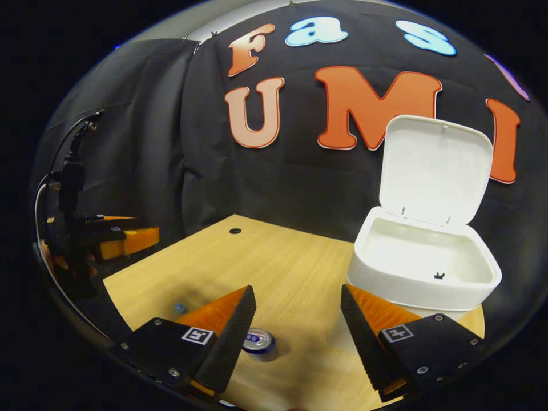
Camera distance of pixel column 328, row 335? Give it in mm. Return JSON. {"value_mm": 275}
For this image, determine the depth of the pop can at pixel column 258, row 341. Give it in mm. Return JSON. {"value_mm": 229}
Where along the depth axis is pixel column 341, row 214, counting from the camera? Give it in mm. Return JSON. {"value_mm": 578}
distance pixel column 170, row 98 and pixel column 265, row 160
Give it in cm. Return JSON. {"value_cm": 63.9}
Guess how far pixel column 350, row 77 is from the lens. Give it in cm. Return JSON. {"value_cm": 35.2}
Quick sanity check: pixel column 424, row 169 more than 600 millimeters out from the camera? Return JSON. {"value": false}
